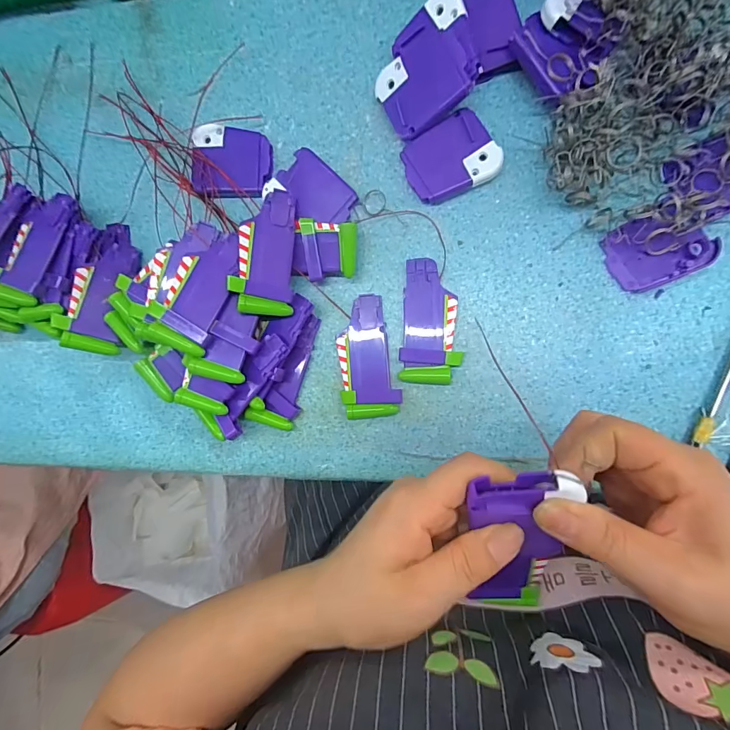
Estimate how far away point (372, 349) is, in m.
0.299
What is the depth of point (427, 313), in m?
0.292
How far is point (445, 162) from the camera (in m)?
0.285
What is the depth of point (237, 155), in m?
0.304
